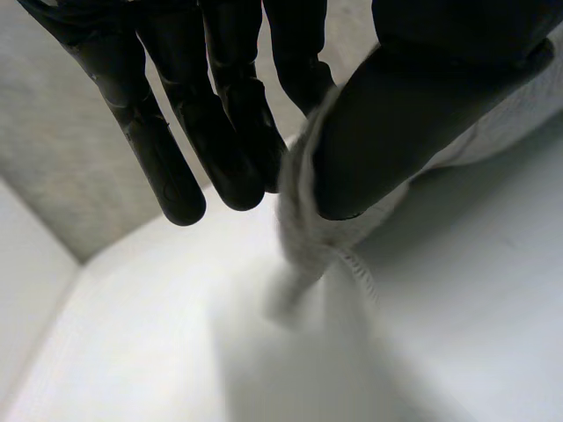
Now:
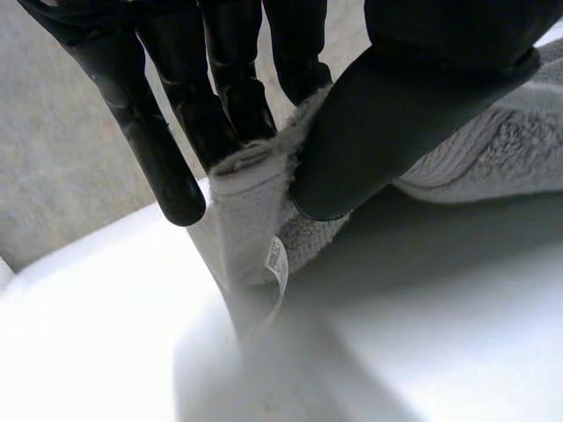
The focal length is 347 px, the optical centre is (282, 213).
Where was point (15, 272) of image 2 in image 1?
[81, 264]
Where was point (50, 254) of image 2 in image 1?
[111, 246]
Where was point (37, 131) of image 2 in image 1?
[89, 126]
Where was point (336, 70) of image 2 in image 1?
hidden
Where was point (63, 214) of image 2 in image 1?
[120, 207]
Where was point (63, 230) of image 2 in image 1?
[121, 222]
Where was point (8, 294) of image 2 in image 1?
[79, 286]
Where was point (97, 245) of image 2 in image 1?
[154, 236]
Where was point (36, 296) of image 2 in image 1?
[105, 289]
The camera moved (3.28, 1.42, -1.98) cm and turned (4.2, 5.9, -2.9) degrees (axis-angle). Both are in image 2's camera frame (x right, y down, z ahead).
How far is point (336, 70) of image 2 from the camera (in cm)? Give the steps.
Same point in image 1: hidden, so can't triangulate
Depth ~ 74.7 cm
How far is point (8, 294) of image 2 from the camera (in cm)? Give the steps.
Same point in image 1: (79, 286)
Lens distortion: small
Without the rotation = (79, 286) rotated by (-4.2, -5.9, 2.9) degrees = (19, 307)
Parallax in y = 307 - 294 = 13 px
Pixels from centre = 307 - 213 = 94 px
Depth = (focal length * move down - pixels from centre * move ahead) / parallax = (347 * 1.42 - 94 * (-1.98)) / 13 = (492.74 - (-186.12)) / 13 = 678.86 / 13 = 52.2 cm
